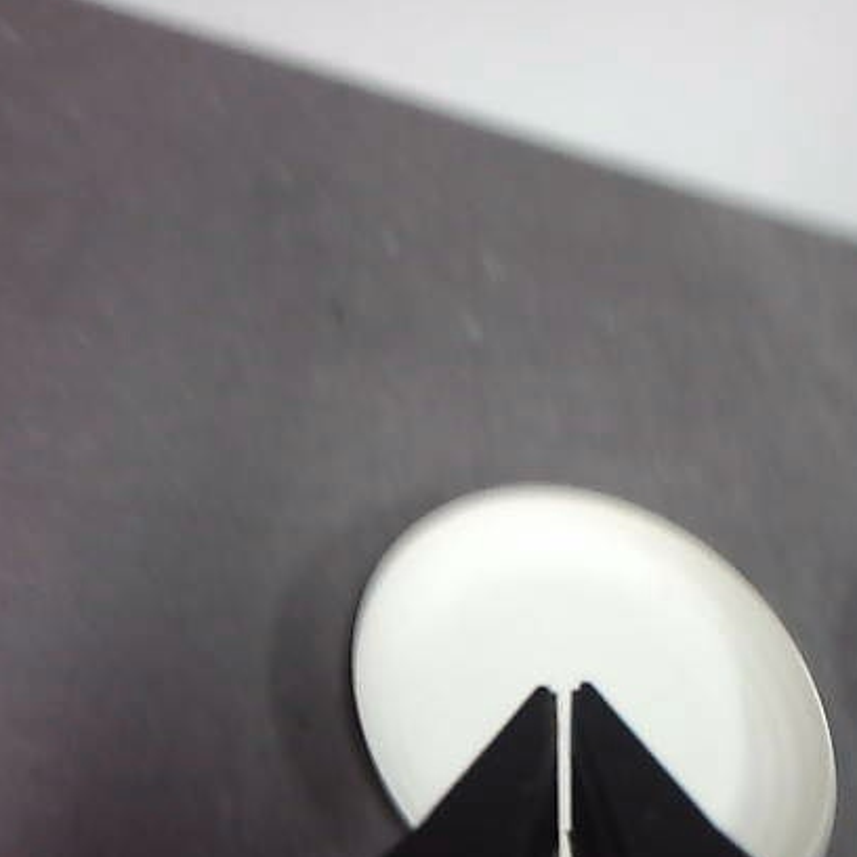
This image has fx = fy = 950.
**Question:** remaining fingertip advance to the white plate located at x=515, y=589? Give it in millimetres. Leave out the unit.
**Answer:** 273

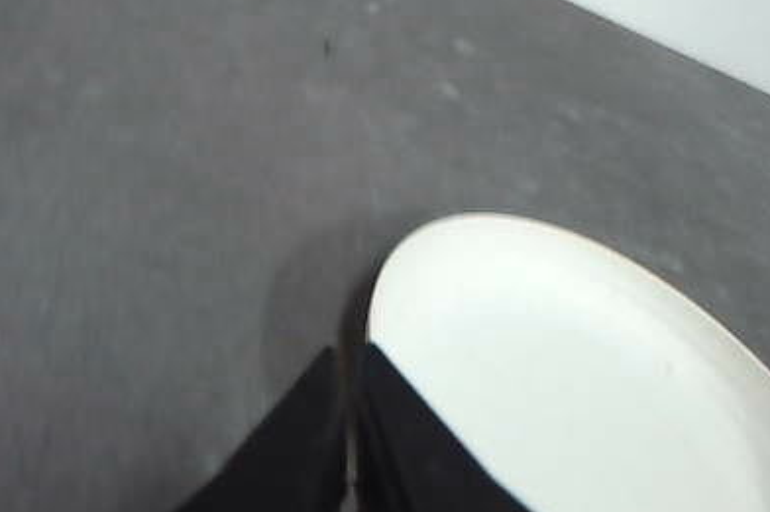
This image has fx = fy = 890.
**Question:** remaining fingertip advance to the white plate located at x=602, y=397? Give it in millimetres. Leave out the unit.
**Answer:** 185

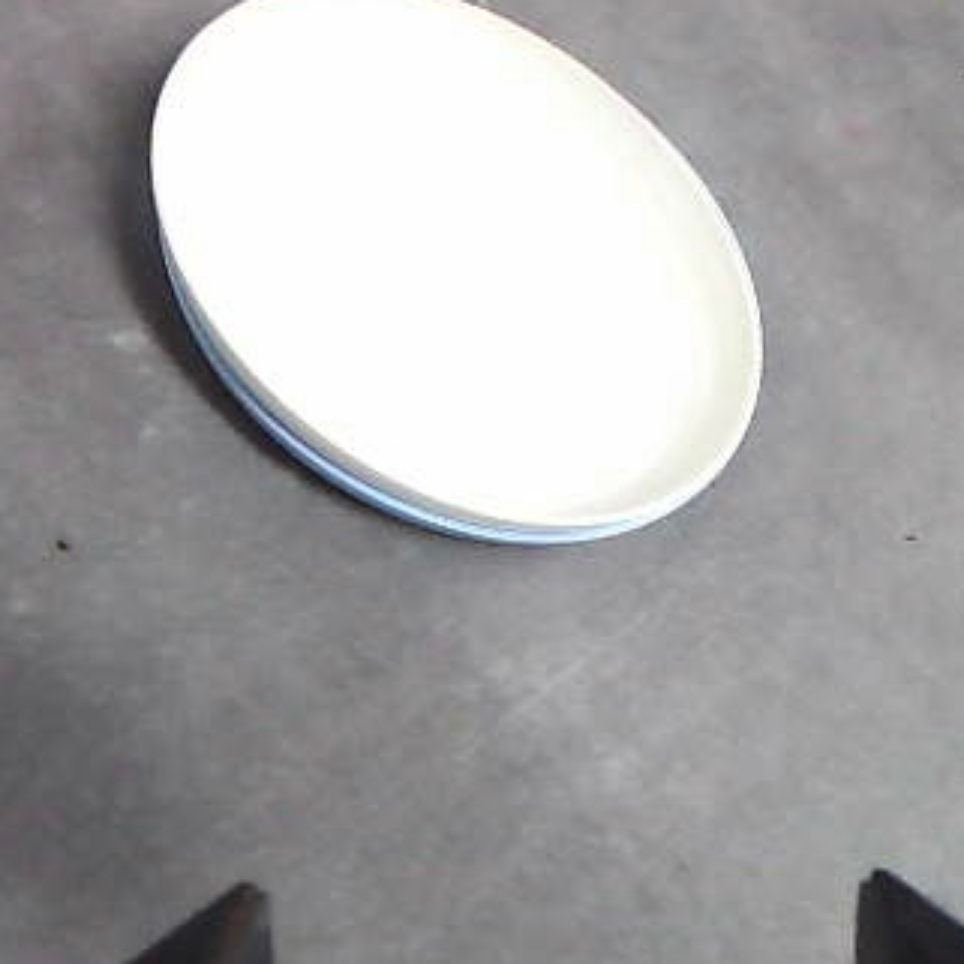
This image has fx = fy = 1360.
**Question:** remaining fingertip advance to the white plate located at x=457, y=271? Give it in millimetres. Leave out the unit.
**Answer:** 357

